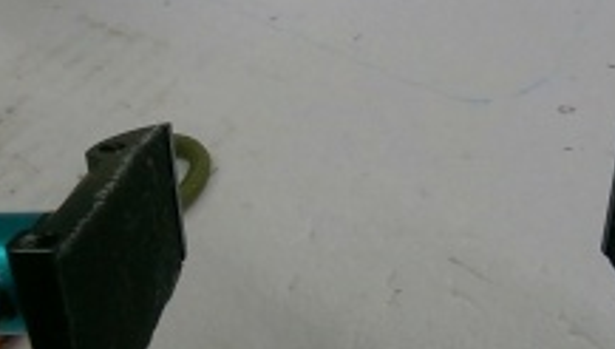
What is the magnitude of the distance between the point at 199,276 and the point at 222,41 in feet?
0.371

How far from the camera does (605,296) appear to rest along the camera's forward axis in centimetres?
16.8

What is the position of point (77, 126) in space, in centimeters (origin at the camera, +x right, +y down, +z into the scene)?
(-8.2, -1.7, 22.7)

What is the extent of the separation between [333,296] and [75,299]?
0.106m

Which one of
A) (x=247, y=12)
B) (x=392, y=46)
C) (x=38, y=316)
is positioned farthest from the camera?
(x=247, y=12)

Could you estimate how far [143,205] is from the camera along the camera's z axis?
0.322 feet

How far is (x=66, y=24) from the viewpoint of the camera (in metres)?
0.270

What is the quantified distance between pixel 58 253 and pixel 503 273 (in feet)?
0.443

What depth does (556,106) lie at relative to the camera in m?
0.220

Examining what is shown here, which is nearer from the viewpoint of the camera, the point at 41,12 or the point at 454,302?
the point at 454,302

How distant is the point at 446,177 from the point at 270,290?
6.9cm

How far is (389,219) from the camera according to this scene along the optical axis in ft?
0.626

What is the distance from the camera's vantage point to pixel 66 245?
0.245ft

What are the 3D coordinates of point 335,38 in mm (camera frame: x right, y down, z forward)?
(12, -55, 254)

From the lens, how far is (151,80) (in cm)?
24.2

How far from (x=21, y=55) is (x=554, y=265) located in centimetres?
21.7

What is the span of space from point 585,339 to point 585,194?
0.171ft

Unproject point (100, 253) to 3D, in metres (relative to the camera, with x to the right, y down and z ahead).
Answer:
(-0.027, 0.011, 0.083)

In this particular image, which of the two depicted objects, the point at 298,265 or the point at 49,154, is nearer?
the point at 298,265

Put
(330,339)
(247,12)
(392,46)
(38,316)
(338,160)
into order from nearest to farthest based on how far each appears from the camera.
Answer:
1. (38,316)
2. (330,339)
3. (338,160)
4. (392,46)
5. (247,12)

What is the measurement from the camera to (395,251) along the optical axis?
0.599 ft

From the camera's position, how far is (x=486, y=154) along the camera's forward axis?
206mm
